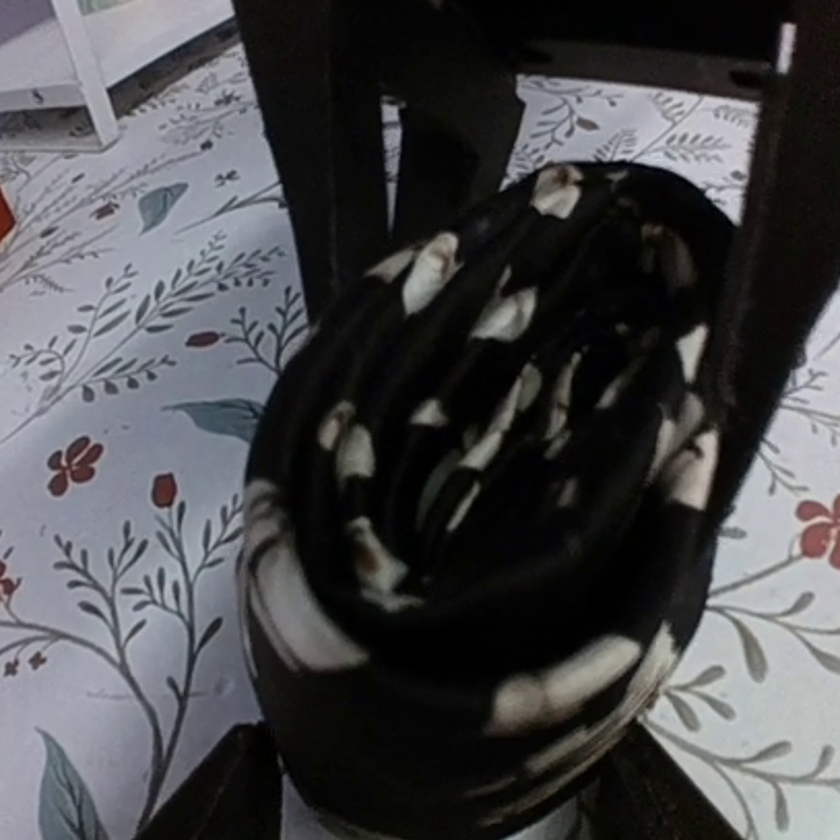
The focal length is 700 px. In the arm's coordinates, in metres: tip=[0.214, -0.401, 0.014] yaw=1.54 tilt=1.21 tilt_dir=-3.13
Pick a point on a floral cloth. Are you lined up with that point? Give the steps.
Floral cloth: pixel (13, 663)
Spot straight below the gripper: (437, 757)
Offset right in the picture ≈ -0.088 m
Offset up in the picture ≈ 0.016 m
Picture right, in the arm's axes = (cos(yaw), sin(yaw)) = (cos(1.54), sin(1.54)) = (0.031, 1.000)
Picture up, in the arm's axes = (-sin(yaw), cos(yaw)) = (-1.000, 0.031)
Move = offset right × picture right + offset up × picture up = -0.088 × (0.031, 1.000) + 0.016 × (-1.000, 0.031) = (-0.019, -0.088) m
New position = tip + move = (0.214, -0.401) + (-0.019, -0.088) = (0.195, -0.489) m
Distance to move = √((-0.019)² + (-0.088)²) = 0.090 m
Lined up (within 0.02 m)? 0.090 ≥ 0.02, so no
